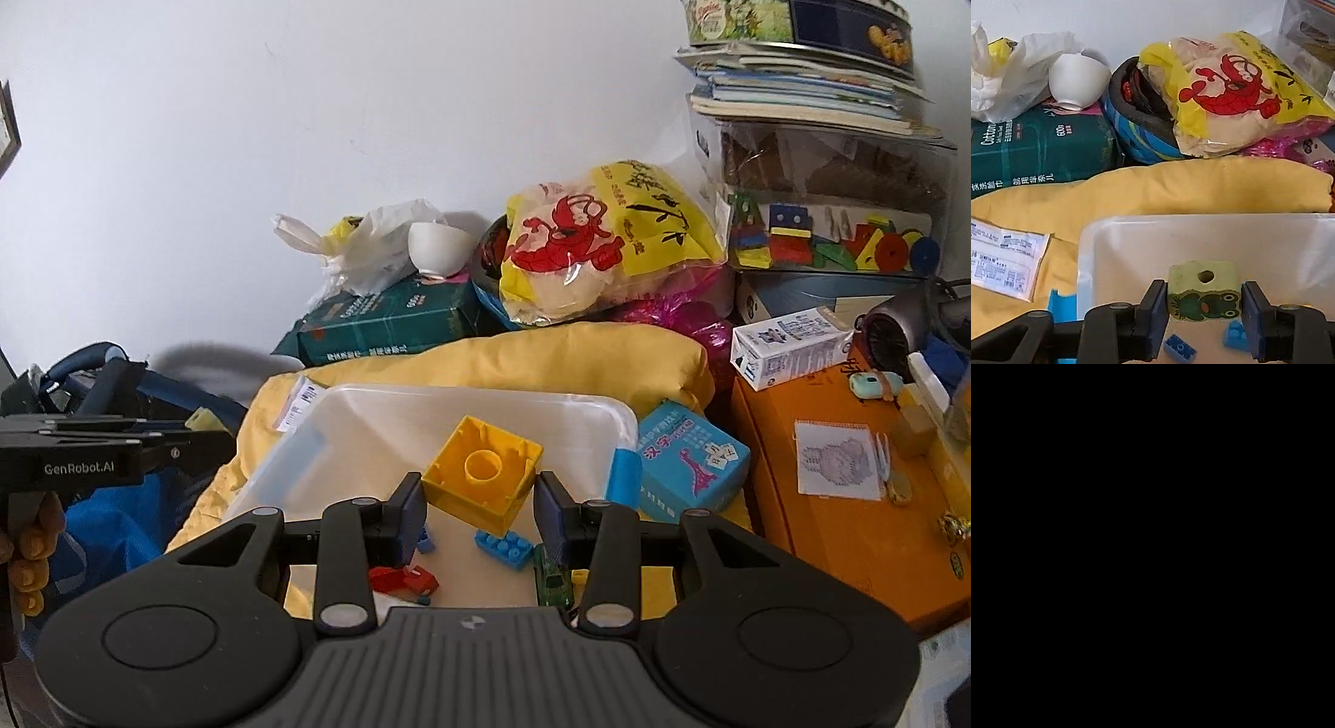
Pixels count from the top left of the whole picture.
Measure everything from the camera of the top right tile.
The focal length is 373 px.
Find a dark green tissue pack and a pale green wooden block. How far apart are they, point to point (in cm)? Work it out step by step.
Dark green tissue pack: at (1020, 156), depth ~ 45.4 cm
Pale green wooden block: at (1204, 291), depth ~ 13.4 cm
Offset across the image ~ 26.3 cm
Depth offset = 45.4 - 13.4 = 32.0 cm
Distance = sqrt(offset across the image**2 + depth offset**2) = sqrt(26.3**2 + 32.0**2) = 41.4 cm
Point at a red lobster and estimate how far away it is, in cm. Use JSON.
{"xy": [1240, 91], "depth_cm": 47.2}
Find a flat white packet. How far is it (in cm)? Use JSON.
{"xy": [995, 256], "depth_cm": 37.4}
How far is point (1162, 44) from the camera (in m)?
0.534
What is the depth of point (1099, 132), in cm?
50.6
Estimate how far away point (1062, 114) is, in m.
0.529
